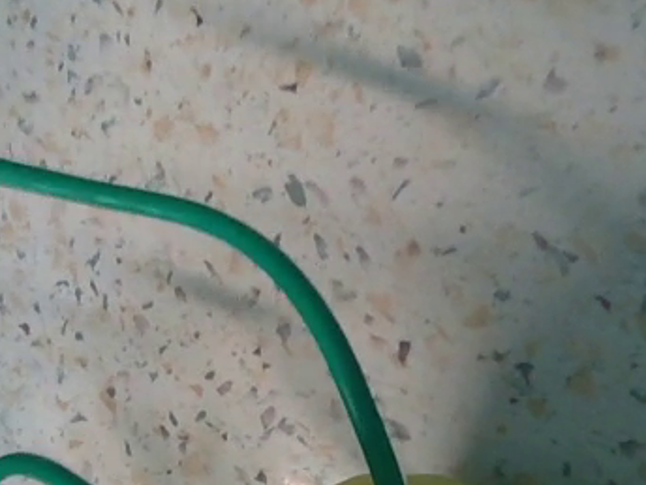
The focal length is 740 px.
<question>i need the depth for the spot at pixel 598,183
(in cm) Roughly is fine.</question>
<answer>about 9 centimetres</answer>
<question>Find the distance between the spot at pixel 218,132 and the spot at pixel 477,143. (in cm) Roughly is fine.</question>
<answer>about 4 centimetres</answer>
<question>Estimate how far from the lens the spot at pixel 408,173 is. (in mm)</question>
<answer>about 105 millimetres</answer>
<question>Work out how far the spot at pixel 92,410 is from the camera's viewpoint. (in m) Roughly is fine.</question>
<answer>about 0.14 metres</answer>
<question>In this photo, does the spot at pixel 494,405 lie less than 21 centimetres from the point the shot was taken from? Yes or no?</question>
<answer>yes</answer>
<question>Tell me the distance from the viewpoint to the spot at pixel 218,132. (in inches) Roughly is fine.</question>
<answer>about 5 inches</answer>
